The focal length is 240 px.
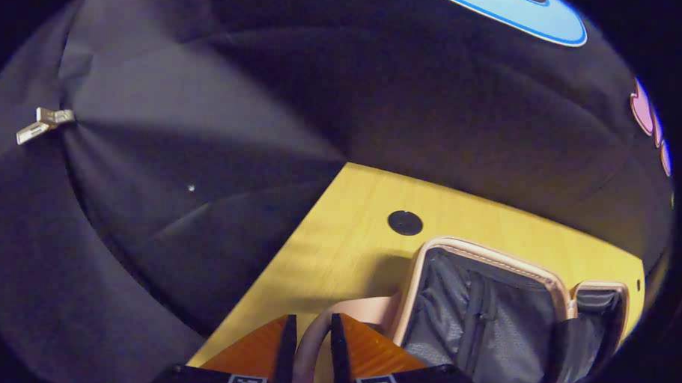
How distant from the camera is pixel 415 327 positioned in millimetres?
160

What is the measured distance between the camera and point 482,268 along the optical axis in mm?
220

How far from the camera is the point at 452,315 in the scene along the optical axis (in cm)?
17.5

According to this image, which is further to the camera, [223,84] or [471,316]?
[223,84]

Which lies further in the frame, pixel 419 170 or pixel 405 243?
pixel 419 170

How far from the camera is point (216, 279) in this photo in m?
0.396

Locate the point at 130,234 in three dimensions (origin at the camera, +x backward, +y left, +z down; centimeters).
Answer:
(-27.4, 34.2, 7.2)

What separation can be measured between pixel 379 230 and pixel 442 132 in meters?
0.191

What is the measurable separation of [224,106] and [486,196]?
489 millimetres

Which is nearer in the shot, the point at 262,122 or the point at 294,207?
the point at 262,122

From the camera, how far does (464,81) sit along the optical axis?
0.243 meters

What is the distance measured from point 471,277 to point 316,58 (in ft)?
1.173

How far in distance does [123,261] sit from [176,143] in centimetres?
24.3

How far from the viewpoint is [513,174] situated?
32.7 centimetres

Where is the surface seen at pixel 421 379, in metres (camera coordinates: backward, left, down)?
(-0.058, -0.033, 0.077)

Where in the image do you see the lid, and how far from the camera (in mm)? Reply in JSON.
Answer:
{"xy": [480, 310], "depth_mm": 178}

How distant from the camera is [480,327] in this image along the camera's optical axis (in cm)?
16.3

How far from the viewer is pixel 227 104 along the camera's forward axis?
0.317 metres
